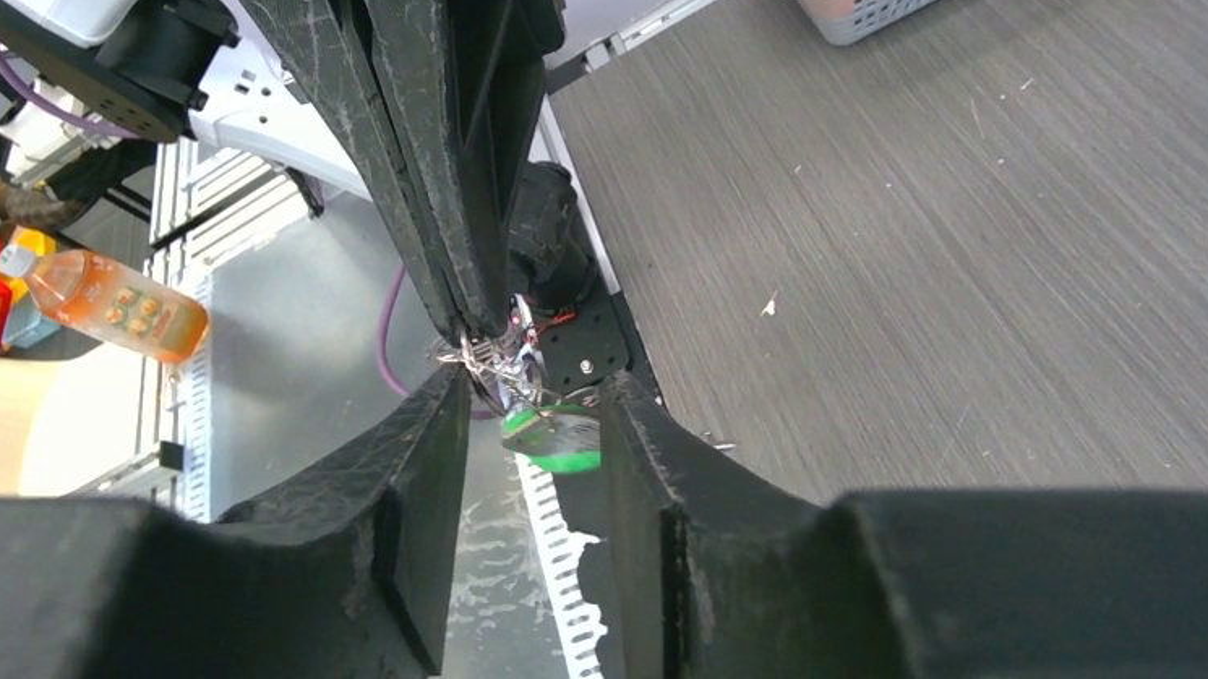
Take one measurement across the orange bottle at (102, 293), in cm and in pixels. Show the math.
Real span: about 7.6 cm
Edge pixels: (86, 332), (115, 262)
Span in pixels = sqrt((115 - 86)^2 + (332 - 262)^2) = 76 px
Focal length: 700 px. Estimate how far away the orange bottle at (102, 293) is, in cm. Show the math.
Depth = focal length * real span / span in pixels = 700 * 7.6 / 76 = 70.0 cm
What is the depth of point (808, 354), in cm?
49.7
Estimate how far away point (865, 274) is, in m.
0.502
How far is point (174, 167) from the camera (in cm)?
100.2
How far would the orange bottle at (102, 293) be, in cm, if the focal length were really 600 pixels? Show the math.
Depth = focal length * real span / span in pixels = 600 * 7.6 / 76 = 60.0 cm
